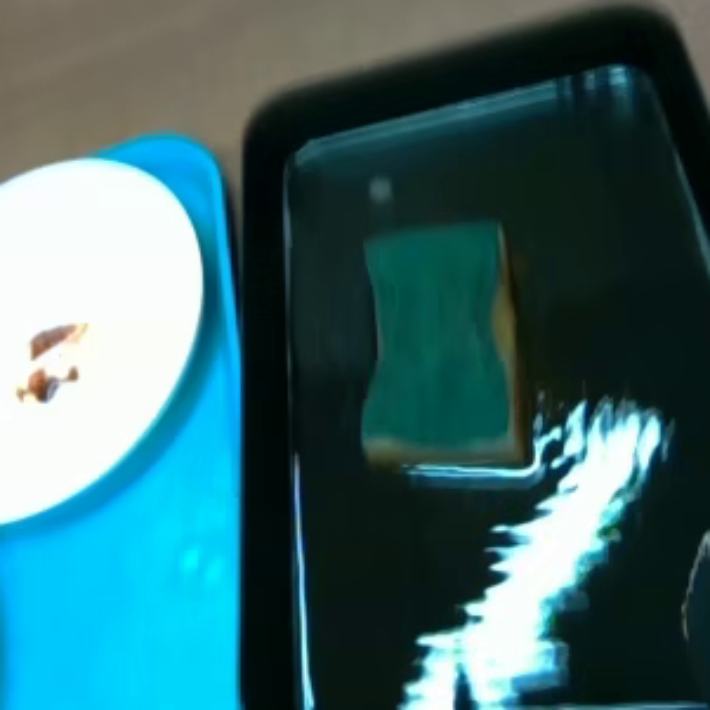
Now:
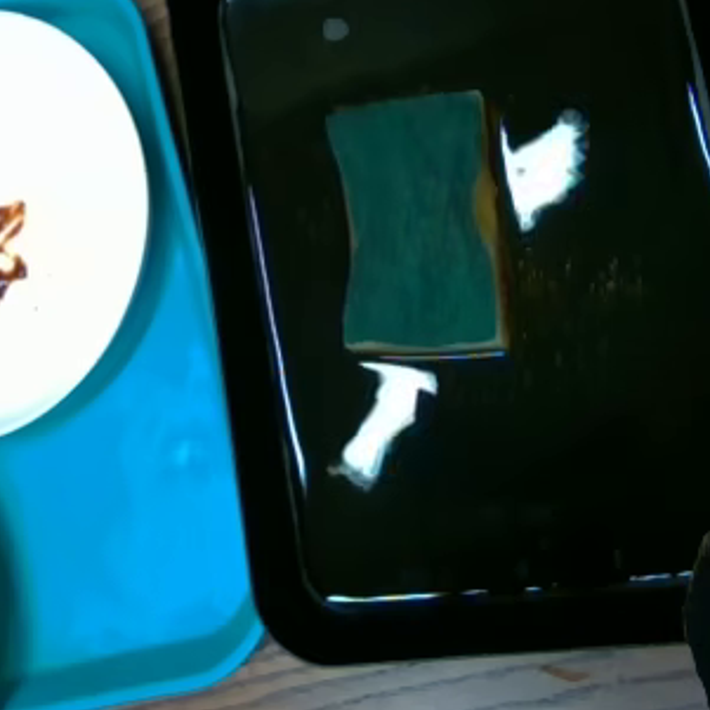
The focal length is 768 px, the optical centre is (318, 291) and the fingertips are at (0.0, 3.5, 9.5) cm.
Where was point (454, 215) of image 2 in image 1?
[473, 326]
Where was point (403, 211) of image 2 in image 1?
[427, 319]
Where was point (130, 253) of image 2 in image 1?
[174, 363]
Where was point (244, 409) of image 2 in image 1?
[256, 495]
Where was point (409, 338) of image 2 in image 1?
[424, 431]
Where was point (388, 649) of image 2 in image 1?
out of view
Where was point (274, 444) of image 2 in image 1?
[285, 542]
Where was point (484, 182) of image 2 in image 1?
[503, 300]
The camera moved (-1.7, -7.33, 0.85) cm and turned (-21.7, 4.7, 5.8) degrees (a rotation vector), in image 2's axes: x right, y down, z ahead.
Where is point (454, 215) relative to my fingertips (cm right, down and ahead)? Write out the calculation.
Match in image 1: (473, 326)
Lens distortion: small
Corrected for the turn = (473, 326) rotated by (21.7, -4.7, -5.8) degrees = (403, 13)
Disparity in y = 13 - 215 = -202 px
Pixels from centre = 13 - 291 = -278 px
Depth = (focal length * move down - pixels from centre * move ahead) / disparity = (768 * (-7.33) - (-278) * 0.85) / (-202) = (-5629.44 - (-236.3)) / (-202) = -5393.14 / (-202) = 26.7 cm
Right of the camera = (x - centre x) * depth / focal length = (454 - 318) * 26.7 / 768 = 4.7 cm
Down from the camera = (y - centre y) * depth / focal length = (215 - 291) * 26.7 / 768 = -2.6 cm
Offset = (right, down, depth) - fingertips = (4.7, -2.6, 26.7) - (0.0, 3.5, 9.5) = (4.7, -6.1, 17.2) cm
Between the fingers? no
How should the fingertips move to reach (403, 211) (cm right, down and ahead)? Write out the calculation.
Match in image 1: (427, 319)
Lens distortion: small
Corrected for the turn = (427, 319) rotated by (21.7, -4.7, -5.8) degrees = (354, 10)
Disparity in y = 10 - 211 = -201 px
Pixels from centre = 10 - 291 = -281 px
Depth = (focal length * move down - pixels from centre * move ahead) / disparity = (768 * (-7.33) - (-281) * 0.85) / (-201) = (-5629.44 - (-238.85)) / (-201) = -5390.59 / (-201) = 26.8 cm
Right of the camera = (x - centre x) * depth / focal length = (403 - 318) * 26.8 / 768 = 3.0 cm
Down from the camera = (y - centre y) * depth / focal length = (211 - 291) * 26.8 / 768 = -2.8 cm
Offset = (right, down, depth) - fingertips = (3.0, -2.8, 26.8) - (0.0, 3.5, 9.5) = (3.0, -6.3, 17.3) cm
Between the fingers? no
